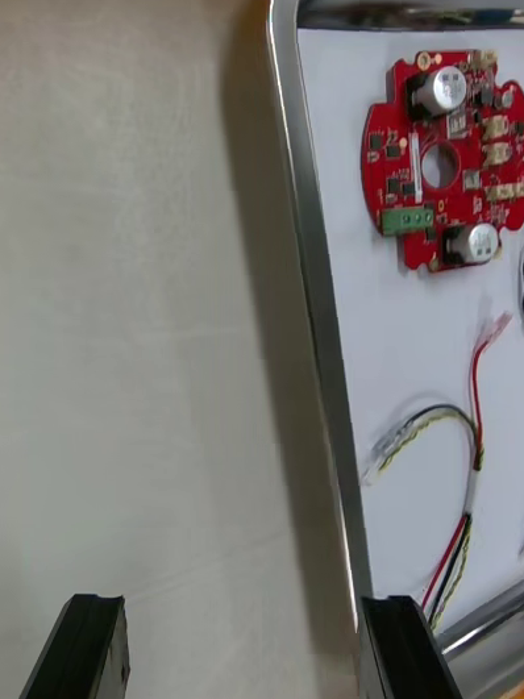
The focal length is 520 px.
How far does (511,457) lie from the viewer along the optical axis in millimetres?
292

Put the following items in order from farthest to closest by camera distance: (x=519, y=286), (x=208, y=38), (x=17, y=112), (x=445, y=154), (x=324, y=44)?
(x=519, y=286) > (x=445, y=154) > (x=324, y=44) > (x=208, y=38) > (x=17, y=112)

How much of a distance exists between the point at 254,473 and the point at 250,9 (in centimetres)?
17.6

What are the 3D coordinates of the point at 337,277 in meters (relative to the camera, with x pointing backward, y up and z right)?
(-0.221, 0.030, 0.032)

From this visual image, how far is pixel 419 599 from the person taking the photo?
276mm

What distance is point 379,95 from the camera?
0.218 meters

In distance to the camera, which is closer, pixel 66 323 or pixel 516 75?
pixel 66 323

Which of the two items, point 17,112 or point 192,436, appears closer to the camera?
point 17,112

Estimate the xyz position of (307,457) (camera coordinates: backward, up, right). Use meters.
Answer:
(-0.227, -0.047, 0.020)

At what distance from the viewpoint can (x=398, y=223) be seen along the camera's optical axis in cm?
22.6

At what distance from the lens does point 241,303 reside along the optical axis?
202 millimetres

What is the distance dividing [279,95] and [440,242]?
0.352 feet

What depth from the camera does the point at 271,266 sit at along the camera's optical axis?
0.206m

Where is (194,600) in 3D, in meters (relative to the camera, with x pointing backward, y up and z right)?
(-0.211, -0.104, -0.028)

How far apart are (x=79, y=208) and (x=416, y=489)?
0.202 metres

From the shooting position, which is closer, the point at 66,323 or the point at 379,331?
the point at 66,323

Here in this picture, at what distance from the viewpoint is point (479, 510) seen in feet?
0.941

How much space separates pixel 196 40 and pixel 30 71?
0.190 ft

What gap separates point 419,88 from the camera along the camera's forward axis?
8.59 inches

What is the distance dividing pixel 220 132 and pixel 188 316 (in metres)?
0.068

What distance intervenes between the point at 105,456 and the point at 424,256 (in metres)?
0.161

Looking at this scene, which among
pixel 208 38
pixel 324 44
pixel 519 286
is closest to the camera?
pixel 208 38

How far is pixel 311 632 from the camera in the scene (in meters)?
0.243
